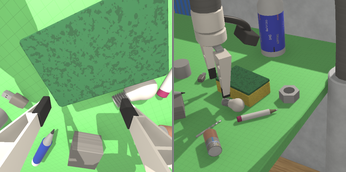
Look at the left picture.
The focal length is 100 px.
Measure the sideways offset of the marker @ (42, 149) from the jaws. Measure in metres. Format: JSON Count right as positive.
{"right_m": -0.074}
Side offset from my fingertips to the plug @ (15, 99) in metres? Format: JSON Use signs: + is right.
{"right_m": -0.092}
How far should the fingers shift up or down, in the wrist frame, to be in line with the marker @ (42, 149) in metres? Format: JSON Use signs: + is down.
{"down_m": 0.108}
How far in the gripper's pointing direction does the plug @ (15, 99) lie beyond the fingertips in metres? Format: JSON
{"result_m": 0.018}
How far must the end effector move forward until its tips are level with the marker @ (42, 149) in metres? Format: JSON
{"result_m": 0.012}
